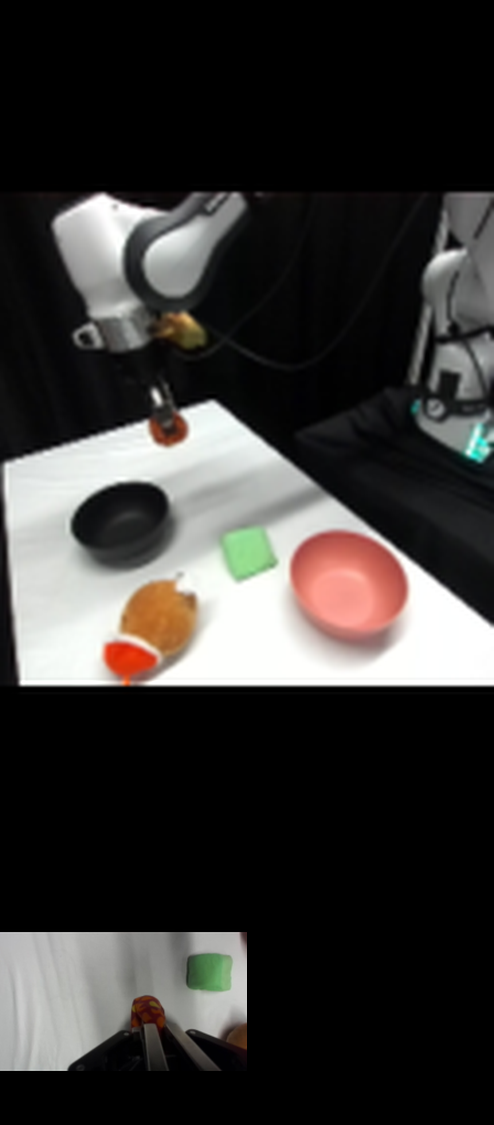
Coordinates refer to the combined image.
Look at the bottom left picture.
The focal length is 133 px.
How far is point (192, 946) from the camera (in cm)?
32.1
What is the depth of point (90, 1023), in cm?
34.3
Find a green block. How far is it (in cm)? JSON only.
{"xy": [209, 972], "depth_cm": 29.2}
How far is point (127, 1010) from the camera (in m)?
0.339
